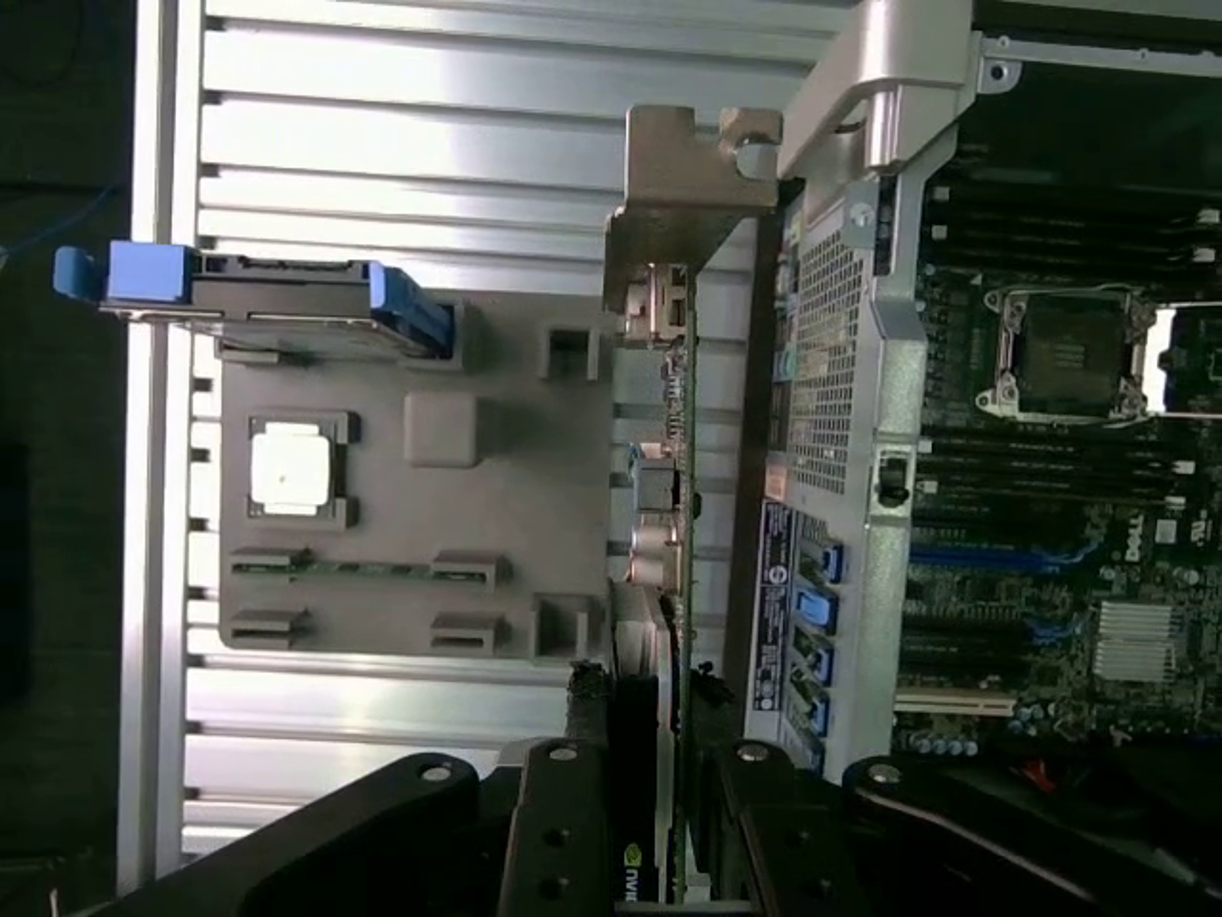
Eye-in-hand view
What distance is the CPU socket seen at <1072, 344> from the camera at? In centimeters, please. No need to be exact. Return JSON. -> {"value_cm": 41}
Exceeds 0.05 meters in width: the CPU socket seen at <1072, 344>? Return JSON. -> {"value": true}
